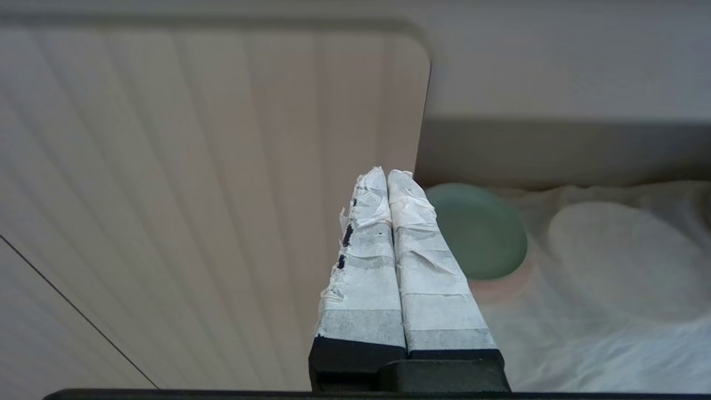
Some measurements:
**What's the depth of the spot at pixel x=420, y=48 in this frame, in mm? Number only.**
267

**What's the depth of the spot at pixel x=56, y=157 in this frame, in mm? Number only.**
319

**What's the depth of the spot at pixel x=30, y=125 in this frame, in mm? Number only.**
300

**What's the depth of the spot at pixel x=237, y=71 in this frame, in mm? Number only.**
275

**What's the depth of the spot at pixel x=625, y=269 in this frame, in mm? Number only.**
612

